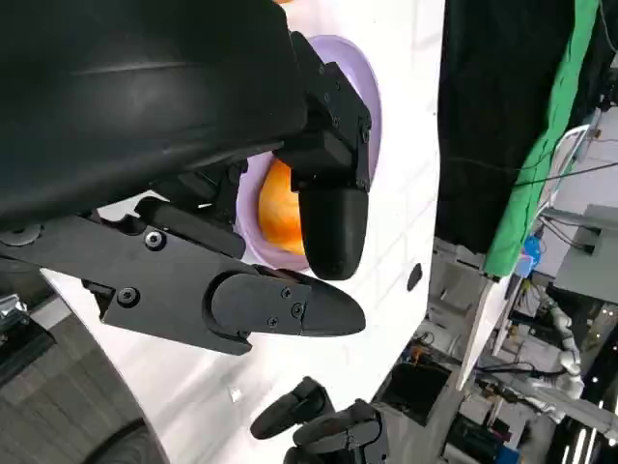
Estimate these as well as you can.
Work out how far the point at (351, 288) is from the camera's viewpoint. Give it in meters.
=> approximately 0.483 m
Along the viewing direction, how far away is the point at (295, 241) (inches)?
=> approximately 11.9 in
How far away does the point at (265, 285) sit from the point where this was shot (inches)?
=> approximately 3.6 in
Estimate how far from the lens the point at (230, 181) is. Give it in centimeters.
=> approximately 11.5 cm
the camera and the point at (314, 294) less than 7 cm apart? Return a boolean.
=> false
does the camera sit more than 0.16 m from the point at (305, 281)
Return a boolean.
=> false
